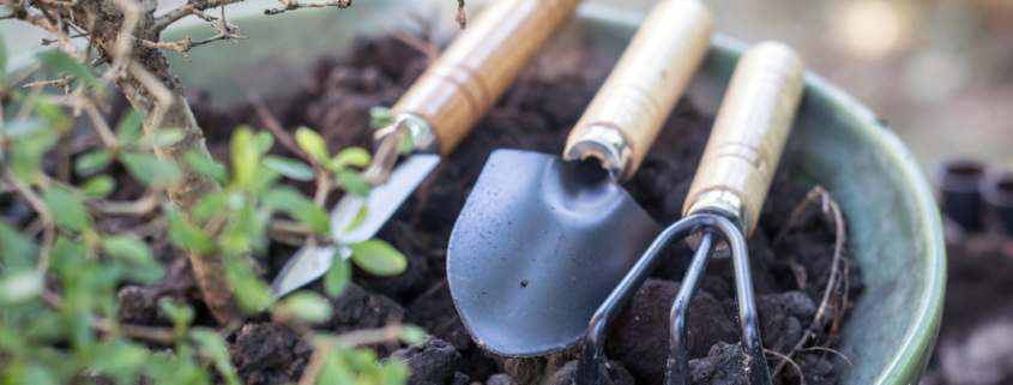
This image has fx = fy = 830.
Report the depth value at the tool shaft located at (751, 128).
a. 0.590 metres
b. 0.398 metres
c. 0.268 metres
c
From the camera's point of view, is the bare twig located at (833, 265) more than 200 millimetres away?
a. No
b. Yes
b
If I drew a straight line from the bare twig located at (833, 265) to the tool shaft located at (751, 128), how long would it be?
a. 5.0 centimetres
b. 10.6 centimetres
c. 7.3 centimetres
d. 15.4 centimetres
a
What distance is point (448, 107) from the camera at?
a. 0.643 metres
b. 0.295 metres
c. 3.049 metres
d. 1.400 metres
b
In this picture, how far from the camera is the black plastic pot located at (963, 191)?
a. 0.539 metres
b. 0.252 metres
a
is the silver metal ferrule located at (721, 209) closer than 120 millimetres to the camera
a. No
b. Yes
a
